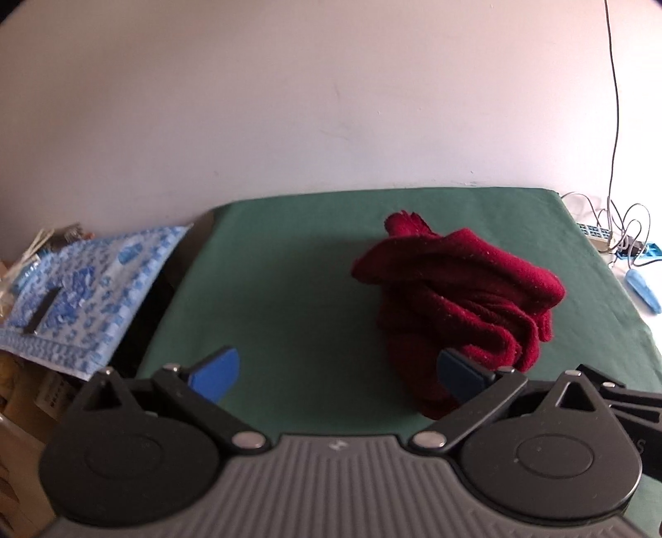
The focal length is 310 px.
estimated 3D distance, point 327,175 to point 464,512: 654 millimetres
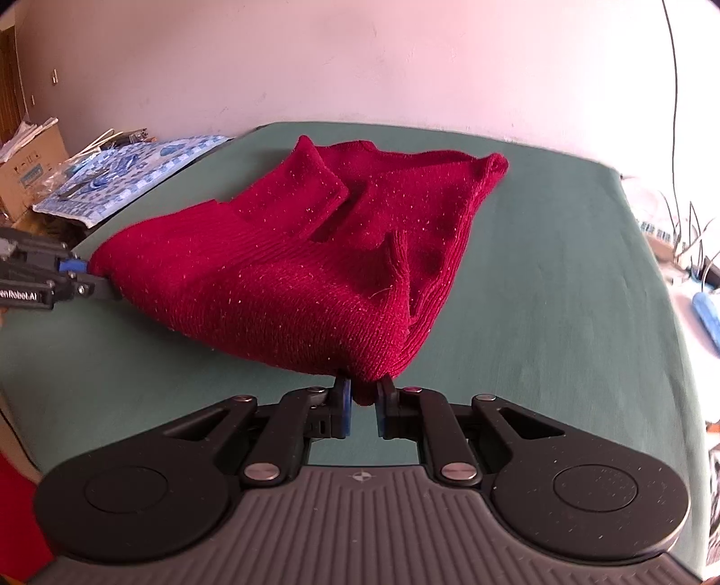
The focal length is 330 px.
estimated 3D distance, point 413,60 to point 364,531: 682 millimetres
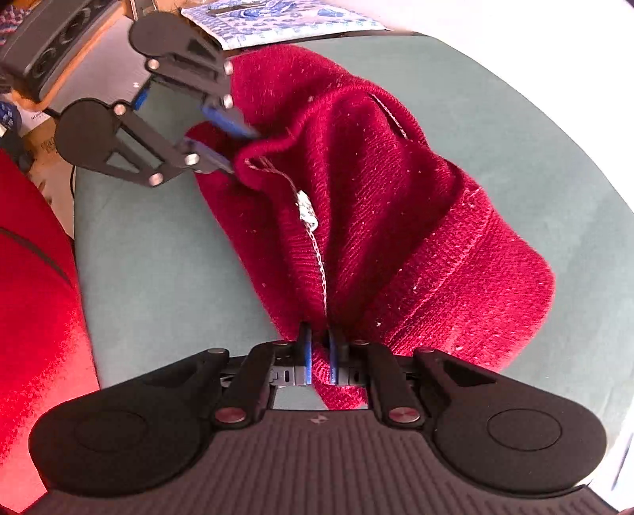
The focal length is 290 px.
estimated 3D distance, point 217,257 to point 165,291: 49 millimetres
